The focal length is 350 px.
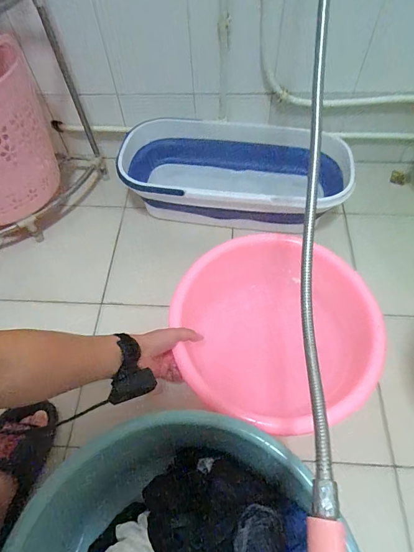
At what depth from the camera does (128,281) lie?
103.5 cm

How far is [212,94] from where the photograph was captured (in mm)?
866

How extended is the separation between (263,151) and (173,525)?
83.4 centimetres

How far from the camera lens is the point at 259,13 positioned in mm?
722

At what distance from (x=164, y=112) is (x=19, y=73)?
0.361 metres

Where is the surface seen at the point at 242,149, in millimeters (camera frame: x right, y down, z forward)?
(94, -340, 935)

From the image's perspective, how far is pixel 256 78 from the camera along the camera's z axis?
83.3 centimetres

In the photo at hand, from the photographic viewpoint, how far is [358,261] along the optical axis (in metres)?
1.012

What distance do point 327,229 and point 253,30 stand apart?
1.590ft

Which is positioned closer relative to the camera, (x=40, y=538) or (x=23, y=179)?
(x=40, y=538)

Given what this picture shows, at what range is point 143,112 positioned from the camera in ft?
3.040

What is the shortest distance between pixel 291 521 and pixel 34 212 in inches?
31.88

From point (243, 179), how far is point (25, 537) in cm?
87.7

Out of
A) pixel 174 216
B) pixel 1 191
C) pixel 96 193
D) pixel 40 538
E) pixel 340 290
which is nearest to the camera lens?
pixel 40 538

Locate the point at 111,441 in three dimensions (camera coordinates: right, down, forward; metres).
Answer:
(-0.139, 0.240, 0.507)

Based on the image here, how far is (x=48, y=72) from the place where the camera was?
92.2 centimetres

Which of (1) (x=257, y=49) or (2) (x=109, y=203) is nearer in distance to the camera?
(1) (x=257, y=49)

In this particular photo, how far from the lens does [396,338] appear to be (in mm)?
782

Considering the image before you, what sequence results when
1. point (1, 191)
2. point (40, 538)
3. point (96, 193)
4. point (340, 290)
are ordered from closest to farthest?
point (40, 538), point (340, 290), point (1, 191), point (96, 193)

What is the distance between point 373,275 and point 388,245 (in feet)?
0.319

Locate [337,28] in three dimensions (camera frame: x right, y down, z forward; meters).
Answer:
(0.265, -0.500, 0.704)

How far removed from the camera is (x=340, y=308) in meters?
0.626

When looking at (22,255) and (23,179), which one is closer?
(23,179)
